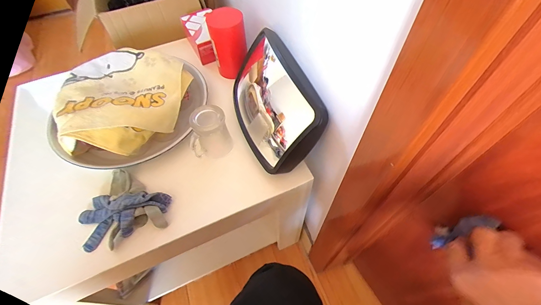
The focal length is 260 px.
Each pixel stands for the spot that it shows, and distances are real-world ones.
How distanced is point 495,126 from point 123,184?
583 millimetres

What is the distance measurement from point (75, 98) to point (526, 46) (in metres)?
0.675

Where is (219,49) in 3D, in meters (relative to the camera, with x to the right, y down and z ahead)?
(-0.124, -0.247, 0.625)

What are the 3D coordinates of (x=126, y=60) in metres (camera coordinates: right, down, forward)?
(-0.328, -0.208, 0.589)

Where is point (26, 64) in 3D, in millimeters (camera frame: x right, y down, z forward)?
(-1493, -540, 1583)

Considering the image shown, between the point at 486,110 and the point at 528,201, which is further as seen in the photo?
the point at 528,201

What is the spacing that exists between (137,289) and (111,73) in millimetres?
604

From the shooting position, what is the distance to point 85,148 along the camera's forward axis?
0.549 meters

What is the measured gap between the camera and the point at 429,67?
0.640 ft

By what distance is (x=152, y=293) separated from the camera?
2.479 feet

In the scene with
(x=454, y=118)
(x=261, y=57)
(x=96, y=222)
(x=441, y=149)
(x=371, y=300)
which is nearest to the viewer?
(x=454, y=118)

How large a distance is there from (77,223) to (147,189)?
13.1 centimetres

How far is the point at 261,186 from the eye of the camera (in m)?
0.500

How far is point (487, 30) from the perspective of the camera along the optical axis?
151 mm

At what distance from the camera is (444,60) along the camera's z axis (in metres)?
0.183

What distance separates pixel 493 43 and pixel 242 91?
1.599 ft

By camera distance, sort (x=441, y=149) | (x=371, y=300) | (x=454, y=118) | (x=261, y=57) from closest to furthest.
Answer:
(x=454, y=118), (x=441, y=149), (x=261, y=57), (x=371, y=300)

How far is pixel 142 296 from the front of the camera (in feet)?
2.458

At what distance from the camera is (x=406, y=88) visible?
0.224 meters

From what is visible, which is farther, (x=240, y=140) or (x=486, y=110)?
(x=240, y=140)

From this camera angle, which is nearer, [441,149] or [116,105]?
[441,149]

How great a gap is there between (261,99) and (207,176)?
20.6 cm

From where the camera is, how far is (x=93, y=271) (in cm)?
42.8
